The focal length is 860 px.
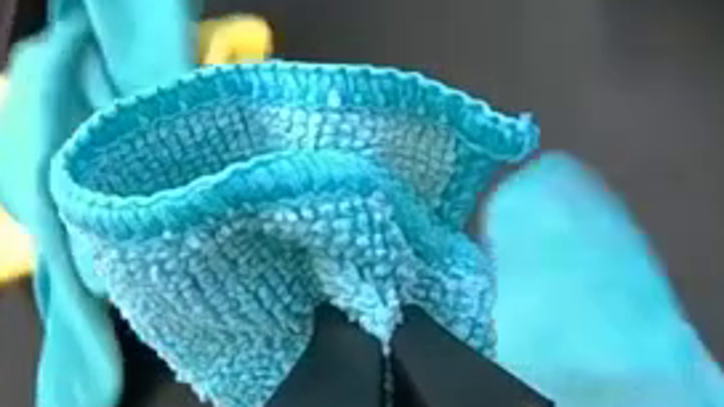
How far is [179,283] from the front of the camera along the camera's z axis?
0.331ft

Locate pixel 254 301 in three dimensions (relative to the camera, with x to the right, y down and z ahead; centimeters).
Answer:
(-1.3, 1.2, 10.2)

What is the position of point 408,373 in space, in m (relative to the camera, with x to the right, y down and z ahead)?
(0.004, 0.017, 0.085)

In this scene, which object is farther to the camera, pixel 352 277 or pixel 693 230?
pixel 693 230

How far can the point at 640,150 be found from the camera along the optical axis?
0.361 meters

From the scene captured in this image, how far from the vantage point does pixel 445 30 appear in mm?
409

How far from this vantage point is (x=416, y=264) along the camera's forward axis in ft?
0.339

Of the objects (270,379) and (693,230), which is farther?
(693,230)

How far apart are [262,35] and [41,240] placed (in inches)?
5.36

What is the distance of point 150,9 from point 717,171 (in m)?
0.243

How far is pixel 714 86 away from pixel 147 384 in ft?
0.935

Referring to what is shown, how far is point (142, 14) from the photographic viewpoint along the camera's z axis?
37.4 centimetres

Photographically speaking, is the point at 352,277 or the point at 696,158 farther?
the point at 696,158

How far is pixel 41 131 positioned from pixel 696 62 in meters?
0.275

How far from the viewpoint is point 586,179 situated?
362mm

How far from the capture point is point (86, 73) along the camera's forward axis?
14.91 inches

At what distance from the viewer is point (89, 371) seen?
0.394 meters
